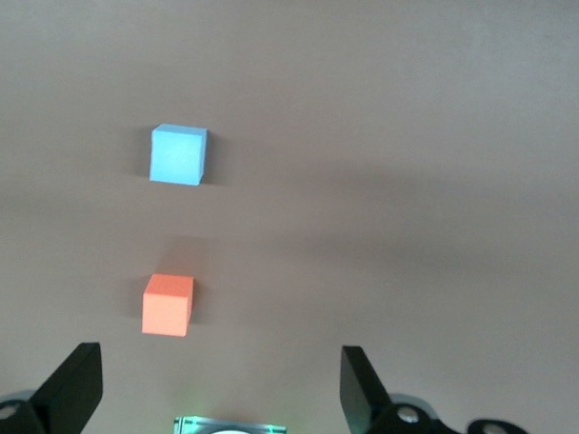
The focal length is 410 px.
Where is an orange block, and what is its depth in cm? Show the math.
Location: (168, 294)
Edges: (164, 334), (169, 275)
Size in the image = √((169 - 164)² + (334 - 275)²) = 59 px
Real size ≈ 8.2 cm
Distance from the camera = focal length · real size / size in the image = 410 · 8.2 / 59 = 57.0 cm
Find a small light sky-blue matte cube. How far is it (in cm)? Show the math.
Location: (178, 145)
Edges: (152, 152), (205, 156)
Size in the image = √((205 - 152)² + (156 - 152)²) = 53 px
Real size ≈ 6.3 cm
Distance from the camera = focal length · real size / size in the image = 410 · 6.3 / 53 = 48.7 cm
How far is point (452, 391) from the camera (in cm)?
68.3
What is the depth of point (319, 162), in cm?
55.2
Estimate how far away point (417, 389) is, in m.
0.681
